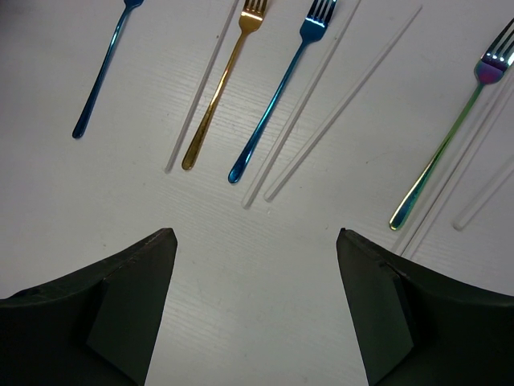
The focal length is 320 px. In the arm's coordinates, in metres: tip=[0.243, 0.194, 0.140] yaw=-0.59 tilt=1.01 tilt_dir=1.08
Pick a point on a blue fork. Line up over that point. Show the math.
Blue fork: at (315, 26)
Going straight down, the gripper lands at: (281, 237)
Gap right in the image ≈ 0.037 m
Gap up in the image ≈ 0.199 m
Image right, in the arm's axes = (cos(yaw), sin(yaw)) = (cos(-0.59), sin(-0.59)) = (0.831, -0.556)
Image up, in the arm's axes = (-sin(yaw), cos(yaw)) = (0.556, 0.831)
Move = gap right × image right + gap up × image up = 0.037 × (0.831, -0.556) + 0.199 × (0.556, 0.831) = (0.141, 0.145) m
Goal = tip + move = (0.243, 0.194) + (0.141, 0.145) = (0.384, 0.339) m
Length of the move = √(0.141² + 0.145²) = 0.202 m
Lined up before moving (within 0.02 m)? 0.202 ≥ 0.02, so no
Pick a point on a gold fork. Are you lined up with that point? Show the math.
Gold fork: at (252, 15)
Going straight down, the gripper lands at: (281, 237)
Gap right in the image ≈ -0.024 m
Gap up in the image ≈ 0.219 m
Image right, in the arm's axes = (cos(yaw), sin(yaw)) = (cos(-0.59), sin(-0.59)) = (0.831, -0.556)
Image up, in the arm's axes = (-sin(yaw), cos(yaw)) = (0.556, 0.831)
Move = gap right × image right + gap up × image up = -0.024 × (0.831, -0.556) + 0.219 × (0.556, 0.831) = (0.102, 0.195) m
Goal = tip + move = (0.243, 0.194) + (0.102, 0.195) = (0.345, 0.389) m
Length of the move = √(0.102² + 0.195²) = 0.220 m
Lined up (within 0.02 m)? 0.220 ≥ 0.02, so no
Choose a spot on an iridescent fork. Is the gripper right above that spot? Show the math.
Iridescent fork: at (496, 59)
Going straight down, the gripper lands at: (281, 237)
Gap right in the image ≈ 0.190 m
Gap up in the image ≈ 0.149 m
Image right, in the arm's axes = (cos(yaw), sin(yaw)) = (cos(-0.59), sin(-0.59)) = (0.831, -0.556)
Image up, in the arm's axes = (-sin(yaw), cos(yaw)) = (0.556, 0.831)
Move = gap right × image right + gap up × image up = 0.190 × (0.831, -0.556) + 0.149 × (0.556, 0.831) = (0.241, 0.018) m
Goal = tip + move = (0.243, 0.194) + (0.241, 0.018) = (0.484, 0.212) m
Length of the move = √(0.241² + 0.018²) = 0.242 m
Lined up (within 0.02 m)? 0.242 ≥ 0.02, so no
